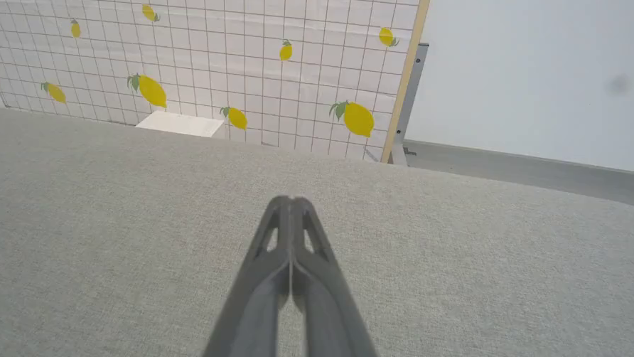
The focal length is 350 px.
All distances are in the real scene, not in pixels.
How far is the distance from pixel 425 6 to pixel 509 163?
1.752 ft

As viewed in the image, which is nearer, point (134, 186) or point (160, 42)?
point (134, 186)

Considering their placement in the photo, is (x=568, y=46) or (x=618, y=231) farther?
(x=568, y=46)

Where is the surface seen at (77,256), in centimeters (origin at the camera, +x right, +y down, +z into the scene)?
(-18.0, 5.9, 24.2)

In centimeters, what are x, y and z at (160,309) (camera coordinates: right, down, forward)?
(-10.3, 8.7, 22.1)

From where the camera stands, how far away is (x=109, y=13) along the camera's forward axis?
76.7cm

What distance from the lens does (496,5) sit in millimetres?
817

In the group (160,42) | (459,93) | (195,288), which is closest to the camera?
(195,288)

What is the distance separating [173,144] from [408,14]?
0.545 metres

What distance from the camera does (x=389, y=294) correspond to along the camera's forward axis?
0.260 m

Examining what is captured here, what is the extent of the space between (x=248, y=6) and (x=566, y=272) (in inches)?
27.79

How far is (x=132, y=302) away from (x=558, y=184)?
1.042 meters

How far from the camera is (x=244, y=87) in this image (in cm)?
83.3

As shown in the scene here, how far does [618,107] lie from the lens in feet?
2.988

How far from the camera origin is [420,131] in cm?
101.2

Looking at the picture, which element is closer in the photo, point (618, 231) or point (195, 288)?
point (195, 288)

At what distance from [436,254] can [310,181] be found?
0.136 metres

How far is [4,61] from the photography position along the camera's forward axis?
0.872m

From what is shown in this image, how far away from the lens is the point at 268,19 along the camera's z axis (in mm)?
739

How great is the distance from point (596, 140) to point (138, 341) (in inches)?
45.09

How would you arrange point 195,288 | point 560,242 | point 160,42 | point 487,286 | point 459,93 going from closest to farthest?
point 195,288
point 487,286
point 560,242
point 160,42
point 459,93

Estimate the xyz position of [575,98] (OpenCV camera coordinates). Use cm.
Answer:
(63.2, -19.7, 91.3)

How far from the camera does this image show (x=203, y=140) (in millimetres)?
410
